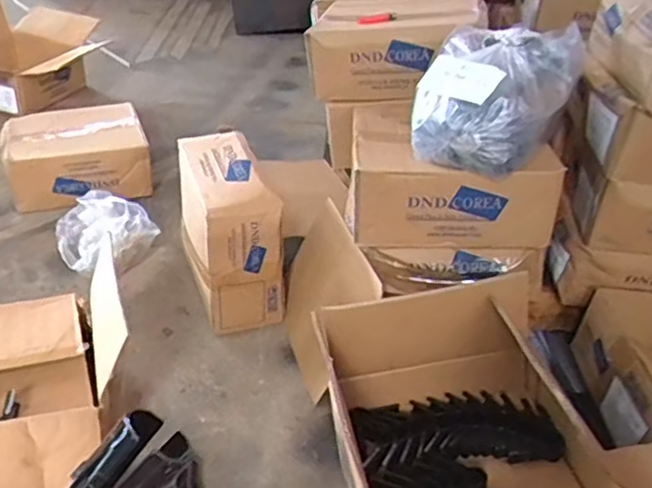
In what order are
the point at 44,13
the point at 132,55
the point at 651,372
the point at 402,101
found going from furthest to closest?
the point at 132,55 → the point at 44,13 → the point at 402,101 → the point at 651,372

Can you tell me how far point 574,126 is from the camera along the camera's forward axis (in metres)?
1.10

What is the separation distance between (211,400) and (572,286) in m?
0.65

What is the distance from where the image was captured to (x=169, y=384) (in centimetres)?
112.2

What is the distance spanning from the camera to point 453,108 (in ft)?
3.04

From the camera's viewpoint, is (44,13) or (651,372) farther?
(44,13)

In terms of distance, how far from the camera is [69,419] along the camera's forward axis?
0.87m

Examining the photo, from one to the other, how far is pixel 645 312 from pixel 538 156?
1.138 feet

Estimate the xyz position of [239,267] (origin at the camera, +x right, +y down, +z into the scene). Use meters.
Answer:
(-0.158, 0.042, 1.151)

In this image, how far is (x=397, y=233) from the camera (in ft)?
3.36

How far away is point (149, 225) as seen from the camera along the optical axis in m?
1.42

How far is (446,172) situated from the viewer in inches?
36.76

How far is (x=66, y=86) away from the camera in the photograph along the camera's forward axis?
220.5 cm

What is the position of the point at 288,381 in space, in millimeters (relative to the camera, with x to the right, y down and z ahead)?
(-67, 249, 1144)

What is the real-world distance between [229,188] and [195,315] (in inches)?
11.02

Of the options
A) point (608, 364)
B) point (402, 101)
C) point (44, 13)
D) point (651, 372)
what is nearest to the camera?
point (651, 372)

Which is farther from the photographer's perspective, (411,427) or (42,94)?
(42,94)

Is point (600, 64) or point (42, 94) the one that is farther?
point (42, 94)

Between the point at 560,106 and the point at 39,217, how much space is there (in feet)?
3.95

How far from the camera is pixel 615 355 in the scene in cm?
97.4

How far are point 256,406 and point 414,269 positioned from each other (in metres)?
0.36

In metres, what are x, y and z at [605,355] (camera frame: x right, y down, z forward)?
(0.447, 0.179, 1.013)

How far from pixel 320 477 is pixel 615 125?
2.250 ft
